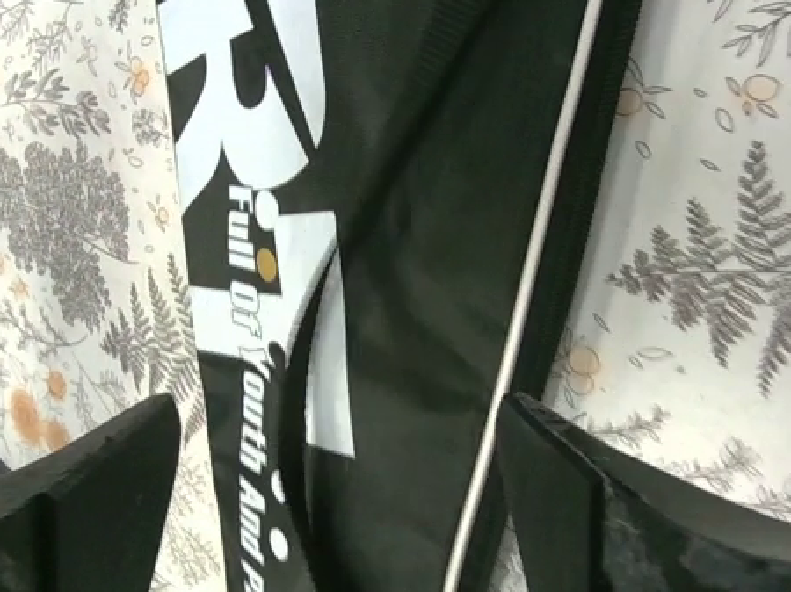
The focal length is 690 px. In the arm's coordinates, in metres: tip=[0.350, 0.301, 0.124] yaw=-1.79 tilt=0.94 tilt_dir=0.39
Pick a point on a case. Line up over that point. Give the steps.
Case: at (387, 246)
Spot straight below the gripper: (505, 352)
Gap right in the image: about -0.035 m
Gap up in the image: about 0.033 m
Image right, in the arm's axes = (cos(yaw), sin(yaw)) = (cos(-1.79), sin(-1.79)) = (-0.217, -0.976)
Image up, in the arm's axes = (-sin(yaw), cos(yaw)) = (0.976, -0.217)
Move = gap right * image right + gap up * image up = -0.035 * (-0.217, -0.976) + 0.033 * (0.976, -0.217) = (0.040, 0.027) m
Target = tip + move = (0.350, 0.301) + (0.040, 0.027) = (0.390, 0.328) m
Length of the move = sqrt(0.040^2 + 0.027^2) = 0.048 m
Lined up before the move (within 0.02 m)? 0.048 >= 0.02, so no
